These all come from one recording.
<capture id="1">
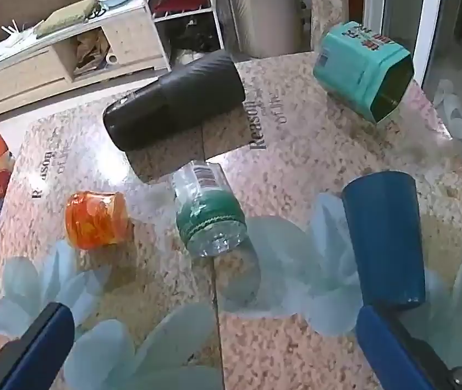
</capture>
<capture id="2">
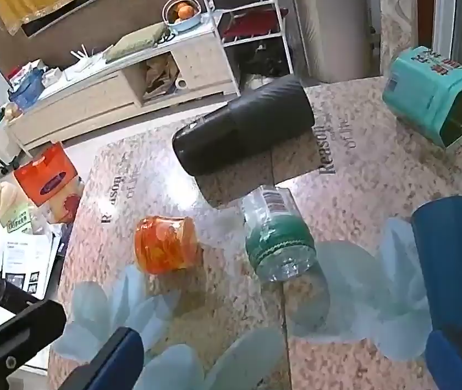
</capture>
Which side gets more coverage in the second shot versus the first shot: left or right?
Left
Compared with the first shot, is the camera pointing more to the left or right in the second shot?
Left
